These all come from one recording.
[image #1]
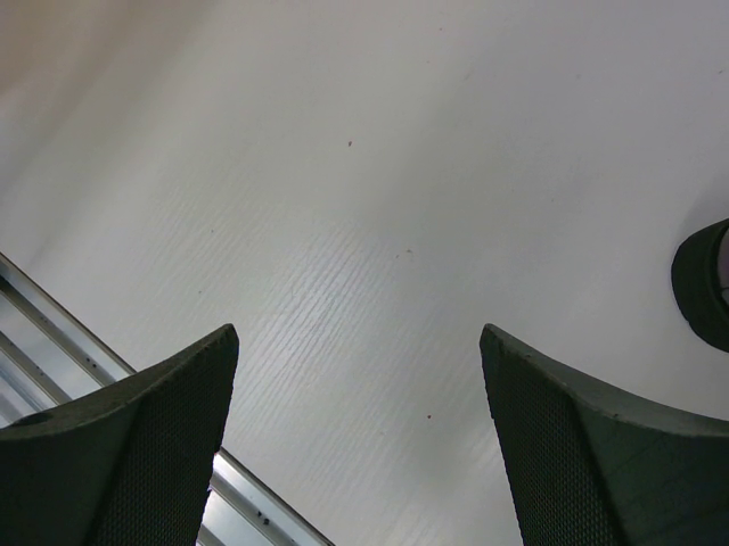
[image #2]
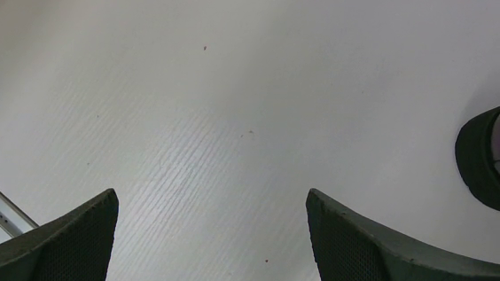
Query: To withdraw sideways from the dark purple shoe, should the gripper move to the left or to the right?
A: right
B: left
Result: B: left
